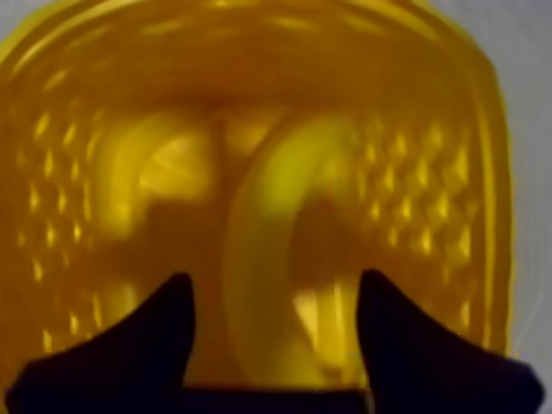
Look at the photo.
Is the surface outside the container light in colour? Yes, it is light.
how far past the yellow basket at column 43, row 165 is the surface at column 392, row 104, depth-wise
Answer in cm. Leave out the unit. 2
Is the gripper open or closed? The gripper is open.
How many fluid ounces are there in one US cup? There are eight US fluid ounces in one US cup.
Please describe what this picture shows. The picture is a blurry view from above of a curved, yellowish-green object resembling a banana inside a yellow basket, with dark gripper fingers at the bottom edge.
